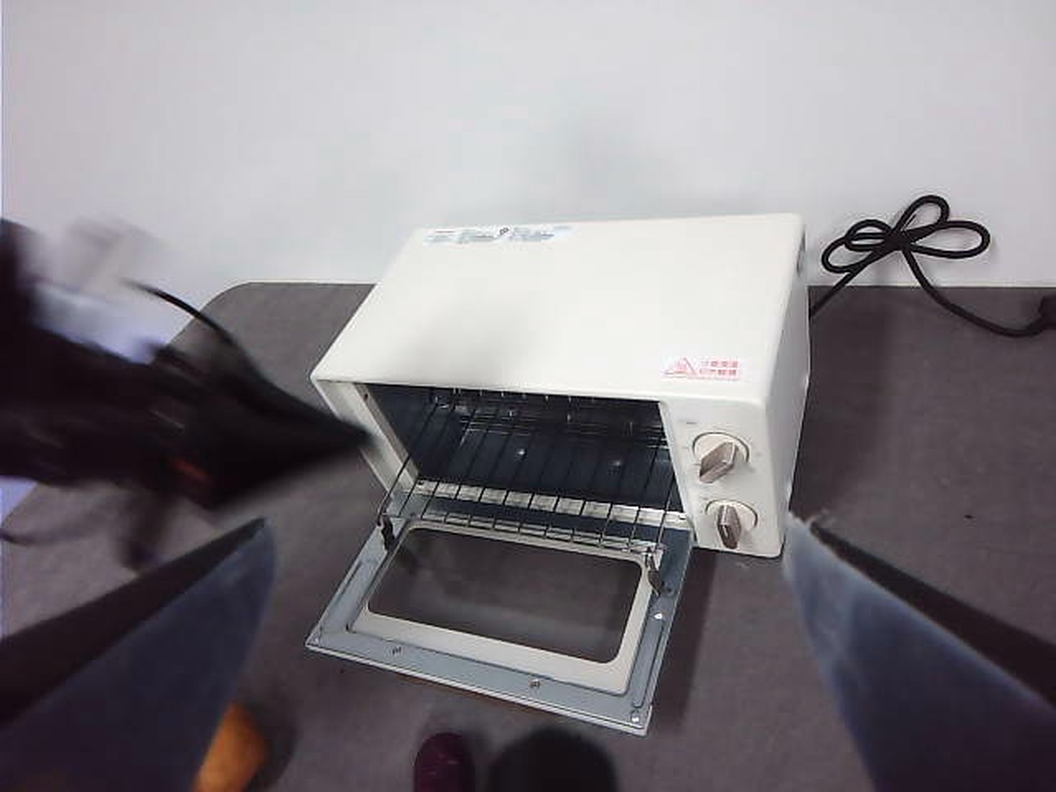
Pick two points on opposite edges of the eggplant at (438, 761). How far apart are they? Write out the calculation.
Actual span ≈ 4.3 cm
Opposite edges: (414, 761), (474, 761)
Span in the image = 474 - 414 = 60 px
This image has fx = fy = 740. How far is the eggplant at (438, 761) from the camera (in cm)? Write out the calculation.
Depth = focal length · actual span / span in the image = 740 · 4.3 / 60 = 53.0 cm
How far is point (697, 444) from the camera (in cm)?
50.2
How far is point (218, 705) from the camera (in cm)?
10.8
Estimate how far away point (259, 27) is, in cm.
81.7
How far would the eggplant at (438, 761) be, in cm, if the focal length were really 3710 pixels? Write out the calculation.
Depth = focal length · actual span / span in the image = 3710 · 4.3 / 60 = 265.9 cm
